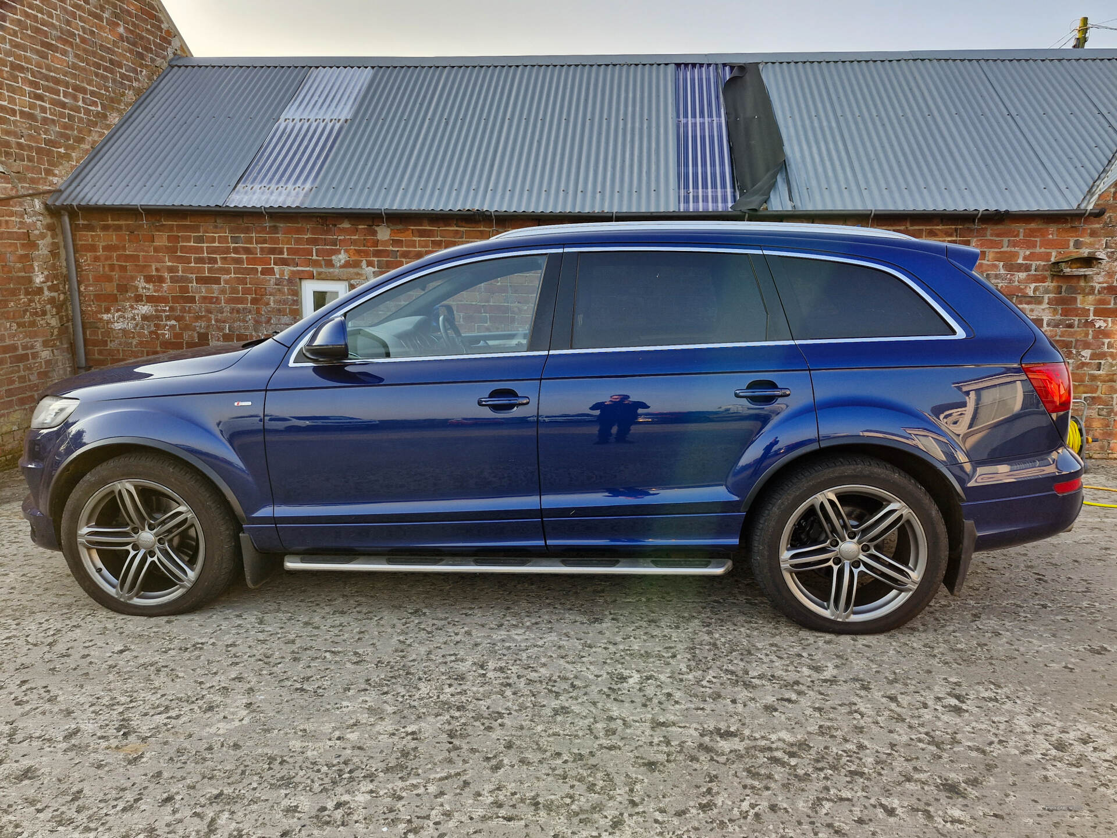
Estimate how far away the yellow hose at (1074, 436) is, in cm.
364.3
